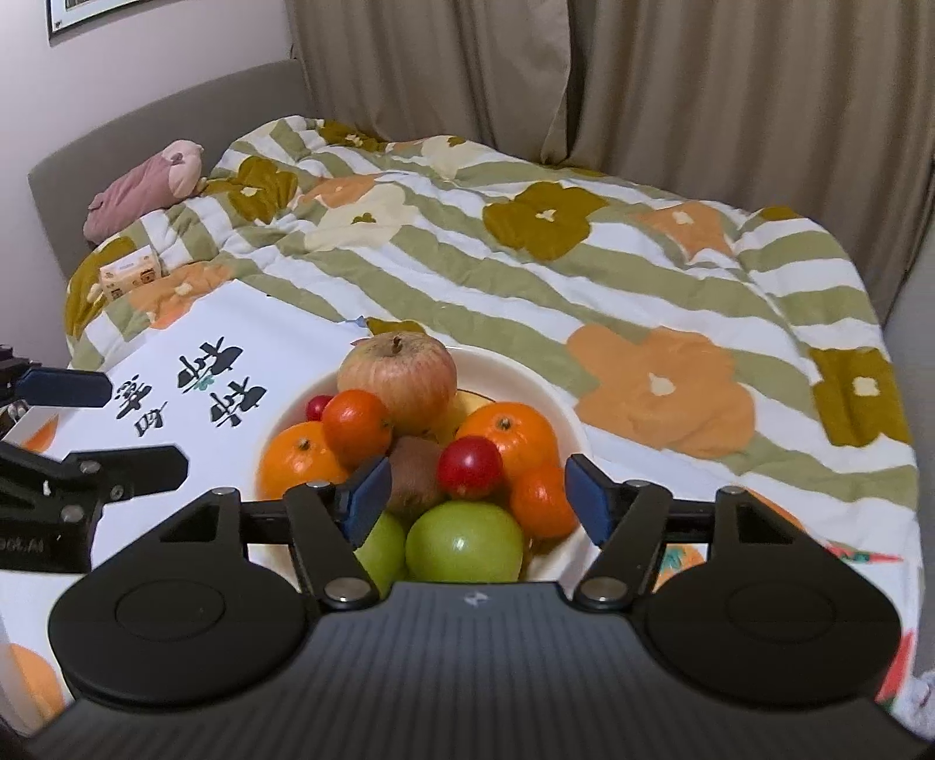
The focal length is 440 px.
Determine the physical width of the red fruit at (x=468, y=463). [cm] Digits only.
3.1
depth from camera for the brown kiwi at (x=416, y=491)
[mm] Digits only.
202
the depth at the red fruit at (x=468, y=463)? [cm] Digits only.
20.2
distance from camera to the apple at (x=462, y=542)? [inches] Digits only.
7.2
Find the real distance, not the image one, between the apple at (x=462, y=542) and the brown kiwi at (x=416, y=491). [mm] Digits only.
35
